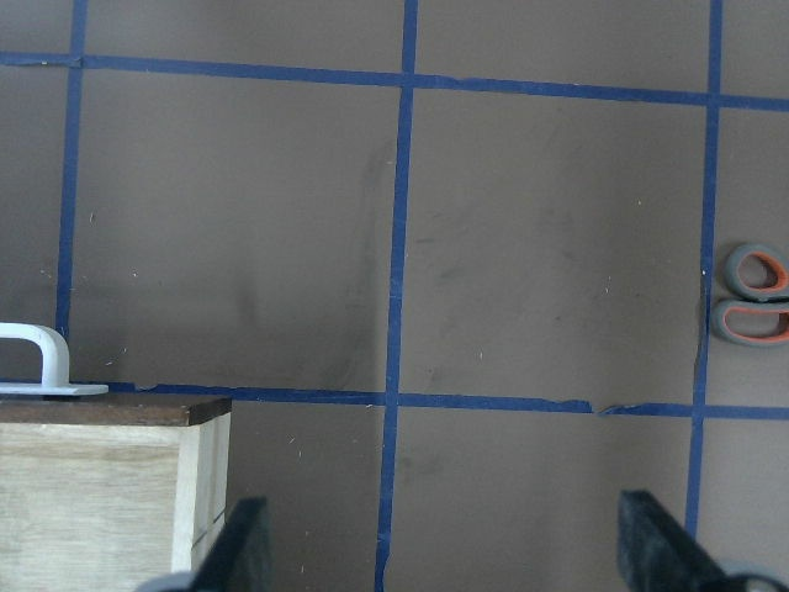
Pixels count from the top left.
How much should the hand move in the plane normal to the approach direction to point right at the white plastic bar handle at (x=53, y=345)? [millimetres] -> The gripper should go 182 mm left and 21 mm up.
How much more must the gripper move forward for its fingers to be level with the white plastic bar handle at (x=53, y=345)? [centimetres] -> That'd be 12.2 cm.
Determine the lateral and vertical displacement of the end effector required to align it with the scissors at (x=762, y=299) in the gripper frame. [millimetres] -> The in-plane displacement from the gripper axis to the scissors at (x=762, y=299) amounts to 264 mm right and 28 mm up.
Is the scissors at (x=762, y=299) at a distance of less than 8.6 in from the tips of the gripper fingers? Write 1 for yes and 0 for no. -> 0
